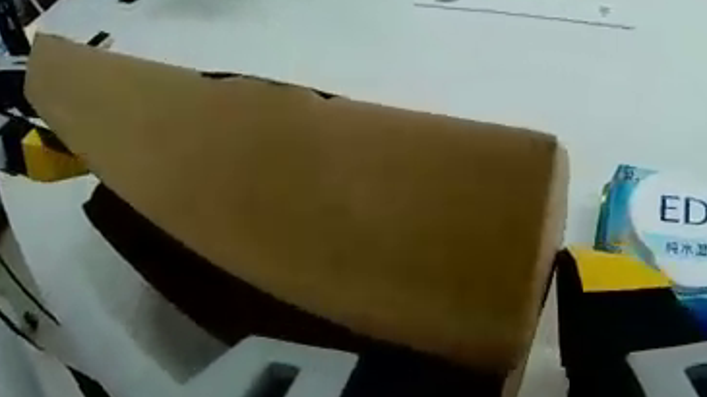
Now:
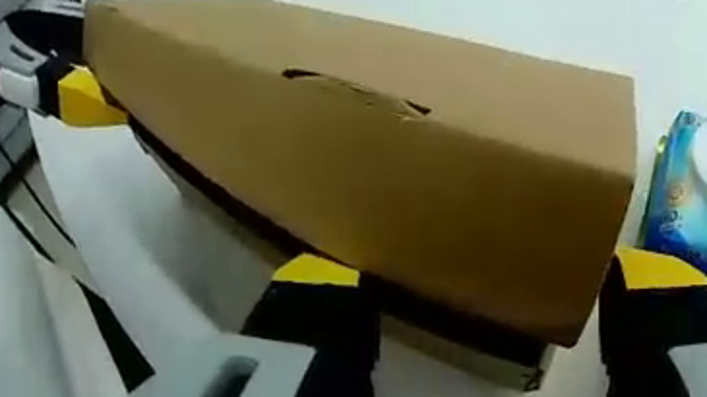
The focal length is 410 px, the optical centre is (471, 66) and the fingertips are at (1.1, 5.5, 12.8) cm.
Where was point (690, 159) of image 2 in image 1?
[629, 219]
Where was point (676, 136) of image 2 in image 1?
[616, 192]
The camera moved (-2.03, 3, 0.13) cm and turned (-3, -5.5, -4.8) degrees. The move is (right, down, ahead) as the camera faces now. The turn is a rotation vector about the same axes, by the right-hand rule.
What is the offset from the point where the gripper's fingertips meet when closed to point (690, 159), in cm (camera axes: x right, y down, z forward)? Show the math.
Match in image 1: (629, 219)
Lens distortion: too large to triangulate
Depth by eye ≈ 19.4 cm
Right of the camera ≈ 11.8 cm
Down from the camera ≈ 5.0 cm
From the fingertips = (right, down, depth) − fingertips = (11.8, 5.0, 19.4) − (1.1, 5.5, 12.8) = (10.7, -0.5, 6.6) cm
Between the fingers? no
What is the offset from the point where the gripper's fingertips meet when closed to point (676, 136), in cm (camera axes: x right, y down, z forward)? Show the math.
Match in image 1: (616, 192)
Lens distortion: too large to triangulate
Depth by eye ≈ 22.3 cm
Right of the camera ≈ 12.4 cm
Down from the camera ≈ 4.2 cm
From the fingertips = (right, down, depth) − fingertips = (12.4, 4.2, 22.3) − (1.1, 5.5, 12.8) = (11.3, -1.3, 9.5) cm
Between the fingers? no
